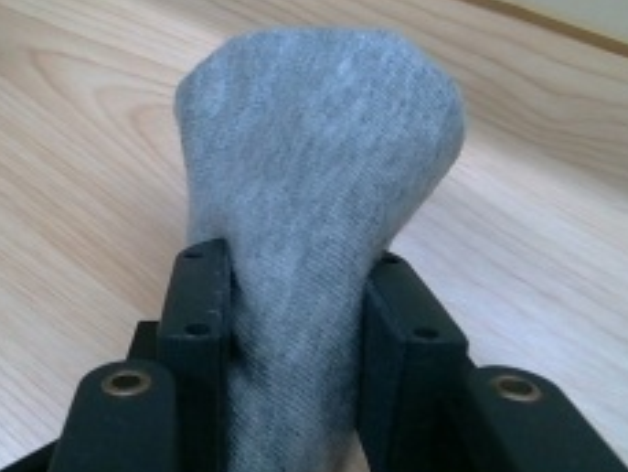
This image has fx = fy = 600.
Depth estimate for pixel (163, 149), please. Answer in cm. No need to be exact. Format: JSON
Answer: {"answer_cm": 16}
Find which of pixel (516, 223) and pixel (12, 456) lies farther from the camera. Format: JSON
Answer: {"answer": "pixel (516, 223)"}
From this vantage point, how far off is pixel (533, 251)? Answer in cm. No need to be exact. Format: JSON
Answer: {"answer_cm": 15}
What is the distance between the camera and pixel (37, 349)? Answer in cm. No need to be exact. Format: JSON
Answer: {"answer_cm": 14}
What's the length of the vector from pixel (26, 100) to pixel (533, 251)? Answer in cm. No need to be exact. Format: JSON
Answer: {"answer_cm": 15}
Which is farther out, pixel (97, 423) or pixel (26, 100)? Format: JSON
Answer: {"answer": "pixel (26, 100)"}
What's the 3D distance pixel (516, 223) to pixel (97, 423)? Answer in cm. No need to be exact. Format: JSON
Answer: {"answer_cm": 12}
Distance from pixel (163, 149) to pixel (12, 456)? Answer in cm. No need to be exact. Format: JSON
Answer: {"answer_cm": 9}
